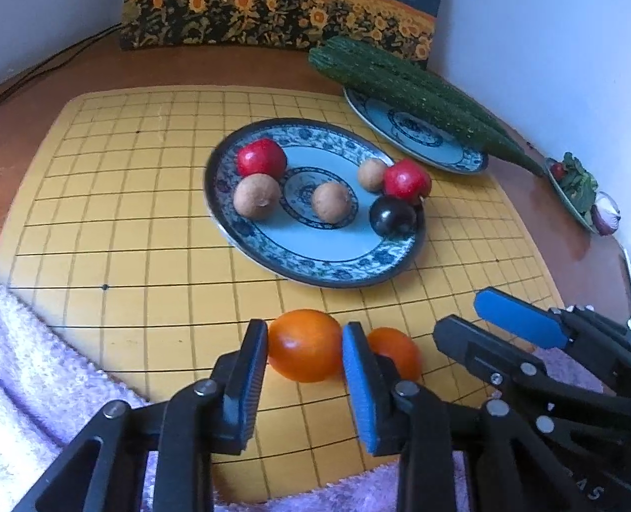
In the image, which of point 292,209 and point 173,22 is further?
point 173,22

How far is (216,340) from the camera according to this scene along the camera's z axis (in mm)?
138

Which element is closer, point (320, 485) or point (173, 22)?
point (320, 485)

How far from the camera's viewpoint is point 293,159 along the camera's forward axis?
0.708 ft

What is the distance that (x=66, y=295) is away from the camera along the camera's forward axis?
122 millimetres

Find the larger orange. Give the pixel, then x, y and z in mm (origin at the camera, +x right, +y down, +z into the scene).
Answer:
[305, 344], at (-4, 36, 121)

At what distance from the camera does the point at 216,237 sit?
168mm

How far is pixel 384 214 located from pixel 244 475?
16.1cm

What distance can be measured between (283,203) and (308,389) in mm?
112

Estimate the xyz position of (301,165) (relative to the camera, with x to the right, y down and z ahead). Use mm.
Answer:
(-10, -66, 215)

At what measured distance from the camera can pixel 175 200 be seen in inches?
6.84

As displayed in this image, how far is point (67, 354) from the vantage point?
10.0 cm

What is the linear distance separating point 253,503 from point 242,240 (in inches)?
5.17

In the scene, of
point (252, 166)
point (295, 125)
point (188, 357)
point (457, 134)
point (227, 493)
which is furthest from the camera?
point (457, 134)

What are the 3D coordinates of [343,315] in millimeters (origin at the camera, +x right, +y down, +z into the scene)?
(15, 33, 165)

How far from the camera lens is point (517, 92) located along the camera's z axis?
427 mm

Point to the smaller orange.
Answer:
(395, 352)

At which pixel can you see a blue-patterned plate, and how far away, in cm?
(345,277), 16.5 cm

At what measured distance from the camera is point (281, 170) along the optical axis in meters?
0.182

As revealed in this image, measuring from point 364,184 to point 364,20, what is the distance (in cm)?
34.6
